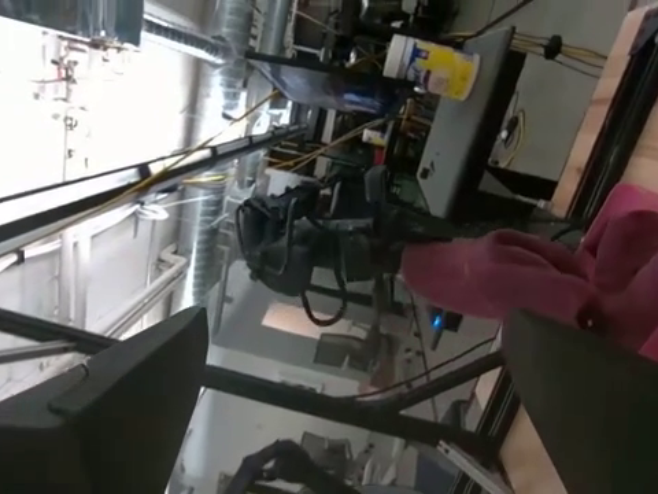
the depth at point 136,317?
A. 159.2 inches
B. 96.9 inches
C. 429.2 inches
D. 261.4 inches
A
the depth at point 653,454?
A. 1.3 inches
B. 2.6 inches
B
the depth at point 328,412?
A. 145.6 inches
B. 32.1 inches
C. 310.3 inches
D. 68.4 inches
B
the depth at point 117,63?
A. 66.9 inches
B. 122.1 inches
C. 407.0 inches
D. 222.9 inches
B
